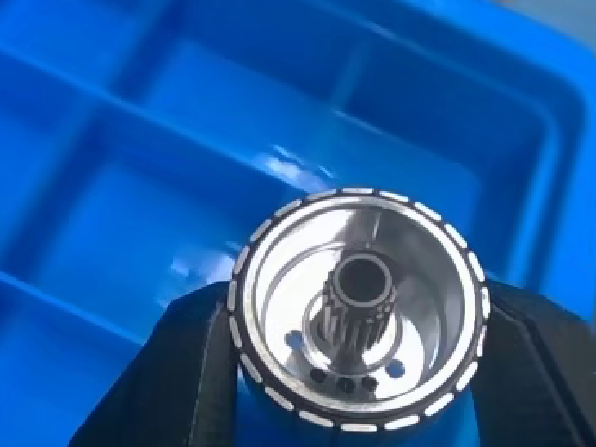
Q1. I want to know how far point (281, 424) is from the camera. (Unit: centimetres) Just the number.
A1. 9.0

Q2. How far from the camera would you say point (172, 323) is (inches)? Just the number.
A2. 3.4

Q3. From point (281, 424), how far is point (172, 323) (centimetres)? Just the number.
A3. 2.1

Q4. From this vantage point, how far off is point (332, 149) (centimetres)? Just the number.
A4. 19.2

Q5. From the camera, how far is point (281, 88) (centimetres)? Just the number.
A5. 19.5

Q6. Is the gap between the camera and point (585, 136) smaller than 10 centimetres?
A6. no

